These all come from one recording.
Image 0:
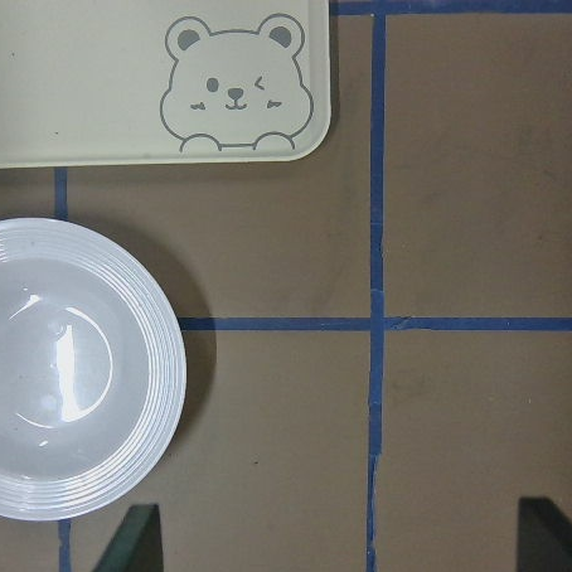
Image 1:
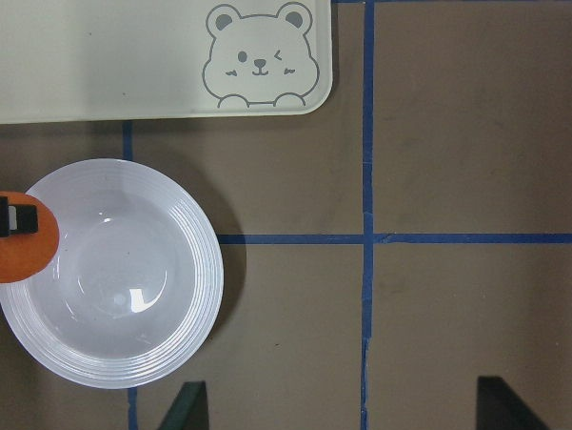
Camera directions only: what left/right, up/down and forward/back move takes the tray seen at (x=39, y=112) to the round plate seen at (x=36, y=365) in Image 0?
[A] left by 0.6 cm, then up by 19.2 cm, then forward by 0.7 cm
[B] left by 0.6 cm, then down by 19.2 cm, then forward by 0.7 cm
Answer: [B] left by 0.6 cm, then down by 19.2 cm, then forward by 0.7 cm
